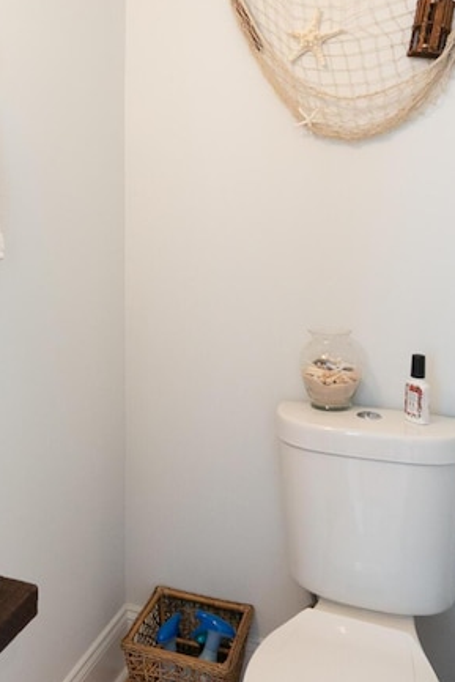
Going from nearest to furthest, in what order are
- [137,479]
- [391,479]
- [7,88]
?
[7,88] → [391,479] → [137,479]

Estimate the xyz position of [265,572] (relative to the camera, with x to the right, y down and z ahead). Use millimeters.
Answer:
(85, 578, 1979)

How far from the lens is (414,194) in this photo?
1.67 m

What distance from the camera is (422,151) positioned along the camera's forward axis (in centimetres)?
164

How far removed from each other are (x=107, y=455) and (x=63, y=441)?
27 centimetres

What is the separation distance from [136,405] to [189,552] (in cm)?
41

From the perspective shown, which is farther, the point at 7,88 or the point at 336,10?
the point at 336,10

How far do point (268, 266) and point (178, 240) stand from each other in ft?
0.83

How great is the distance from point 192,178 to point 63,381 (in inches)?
24.6

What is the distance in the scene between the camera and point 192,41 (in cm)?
174

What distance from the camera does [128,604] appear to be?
2.12 metres

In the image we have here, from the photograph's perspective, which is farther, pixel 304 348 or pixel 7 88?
pixel 304 348

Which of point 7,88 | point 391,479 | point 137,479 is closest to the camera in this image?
point 7,88

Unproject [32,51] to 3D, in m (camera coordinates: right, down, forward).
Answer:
(-0.41, -0.62, 1.36)

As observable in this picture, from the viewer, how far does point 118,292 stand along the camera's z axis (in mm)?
1898

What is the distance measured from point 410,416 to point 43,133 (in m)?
1.03

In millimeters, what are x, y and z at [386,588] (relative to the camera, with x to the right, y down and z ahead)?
(326, 503, 1656)

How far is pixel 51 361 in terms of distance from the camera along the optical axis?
1578mm

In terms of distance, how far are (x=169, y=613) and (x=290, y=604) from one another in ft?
1.11

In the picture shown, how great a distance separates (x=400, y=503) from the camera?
161 cm

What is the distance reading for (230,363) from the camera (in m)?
1.89

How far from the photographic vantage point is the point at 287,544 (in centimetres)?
179

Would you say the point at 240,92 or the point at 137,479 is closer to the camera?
the point at 240,92
